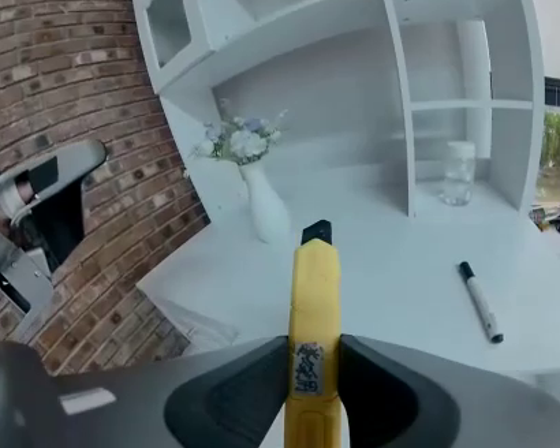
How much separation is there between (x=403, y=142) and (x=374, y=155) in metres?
0.110

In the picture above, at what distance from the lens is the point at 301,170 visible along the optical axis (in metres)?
0.846

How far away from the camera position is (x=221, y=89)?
0.806 meters

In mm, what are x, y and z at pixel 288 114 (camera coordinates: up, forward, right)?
(419, 744, 24)

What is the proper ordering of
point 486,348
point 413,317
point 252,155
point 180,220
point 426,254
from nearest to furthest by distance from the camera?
1. point 486,348
2. point 413,317
3. point 426,254
4. point 252,155
5. point 180,220

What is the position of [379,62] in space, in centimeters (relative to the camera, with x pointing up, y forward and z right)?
(51.5, 50.7, 28.5)

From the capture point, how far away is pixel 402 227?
402 mm

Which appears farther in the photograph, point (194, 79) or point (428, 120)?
point (194, 79)

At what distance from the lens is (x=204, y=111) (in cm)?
76.1

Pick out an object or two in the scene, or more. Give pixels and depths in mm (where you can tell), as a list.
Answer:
- yellow utility knife (313,362): 91 mm
- glass jar (459,176)
- black-and-white marker (480,302): 186 mm

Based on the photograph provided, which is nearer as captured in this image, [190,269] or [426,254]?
[426,254]

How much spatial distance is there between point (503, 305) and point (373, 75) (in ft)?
2.287

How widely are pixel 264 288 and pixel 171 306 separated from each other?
0.259 metres

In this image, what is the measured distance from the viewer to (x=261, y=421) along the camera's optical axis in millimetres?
71

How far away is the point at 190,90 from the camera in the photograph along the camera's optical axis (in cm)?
69.7

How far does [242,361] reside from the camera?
74mm

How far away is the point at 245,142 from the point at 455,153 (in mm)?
440

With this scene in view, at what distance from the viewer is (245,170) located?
0.457 m
